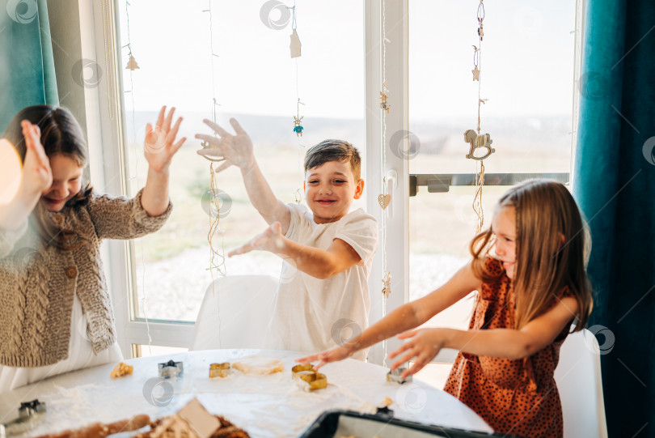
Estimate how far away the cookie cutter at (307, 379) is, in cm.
96.8
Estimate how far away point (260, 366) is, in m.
1.061
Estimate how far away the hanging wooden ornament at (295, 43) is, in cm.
123.7
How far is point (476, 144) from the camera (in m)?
1.280
